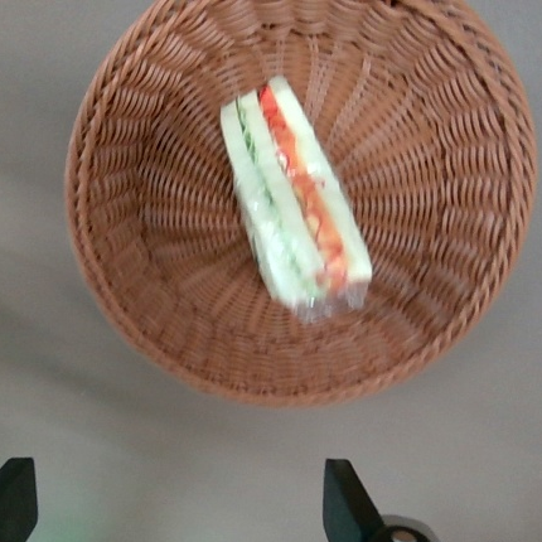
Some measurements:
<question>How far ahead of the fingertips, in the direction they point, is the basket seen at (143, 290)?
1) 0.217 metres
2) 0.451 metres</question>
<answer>1) 0.217 metres</answer>
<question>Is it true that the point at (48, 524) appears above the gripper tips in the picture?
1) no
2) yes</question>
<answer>1) no</answer>
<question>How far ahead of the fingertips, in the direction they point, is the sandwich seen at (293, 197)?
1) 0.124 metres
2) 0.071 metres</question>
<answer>1) 0.124 metres</answer>
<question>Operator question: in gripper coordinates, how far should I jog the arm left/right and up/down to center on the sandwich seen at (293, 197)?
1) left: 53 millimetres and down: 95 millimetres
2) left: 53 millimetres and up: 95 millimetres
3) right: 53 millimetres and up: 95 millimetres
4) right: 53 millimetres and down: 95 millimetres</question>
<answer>3) right: 53 millimetres and up: 95 millimetres</answer>
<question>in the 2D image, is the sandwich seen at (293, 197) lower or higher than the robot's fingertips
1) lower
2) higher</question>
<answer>2) higher</answer>
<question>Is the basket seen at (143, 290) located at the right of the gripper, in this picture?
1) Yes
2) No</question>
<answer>2) No</answer>
